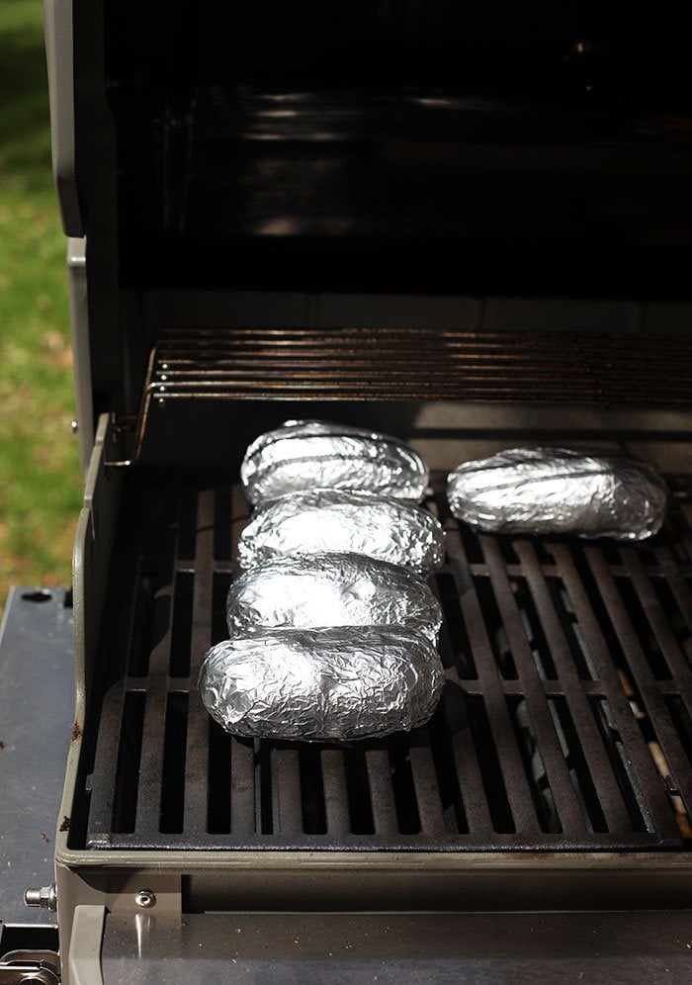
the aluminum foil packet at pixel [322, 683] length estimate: 0.17 metres
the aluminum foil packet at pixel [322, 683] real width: 0.08 metres
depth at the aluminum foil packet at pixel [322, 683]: 1.20 metres
